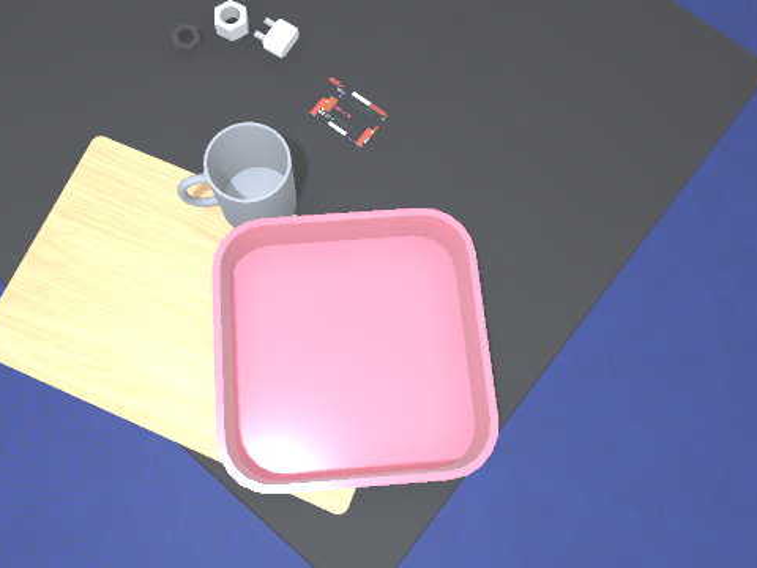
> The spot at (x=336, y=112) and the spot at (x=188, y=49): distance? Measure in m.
0.195
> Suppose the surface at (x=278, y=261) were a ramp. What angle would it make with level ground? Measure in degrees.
0
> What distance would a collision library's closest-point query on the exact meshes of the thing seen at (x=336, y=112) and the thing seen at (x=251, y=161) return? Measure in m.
0.083
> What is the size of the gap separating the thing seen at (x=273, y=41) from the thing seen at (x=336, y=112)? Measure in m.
0.061
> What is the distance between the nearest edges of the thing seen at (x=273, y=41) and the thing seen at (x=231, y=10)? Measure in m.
0.013
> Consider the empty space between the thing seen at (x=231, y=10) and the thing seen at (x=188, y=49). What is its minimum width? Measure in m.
0.022
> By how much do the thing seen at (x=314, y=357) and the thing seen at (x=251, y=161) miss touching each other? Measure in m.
0.006
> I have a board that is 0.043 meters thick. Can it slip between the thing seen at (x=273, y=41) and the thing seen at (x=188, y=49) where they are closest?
Yes.
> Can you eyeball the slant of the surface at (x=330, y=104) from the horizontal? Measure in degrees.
0
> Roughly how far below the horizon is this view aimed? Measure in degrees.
75
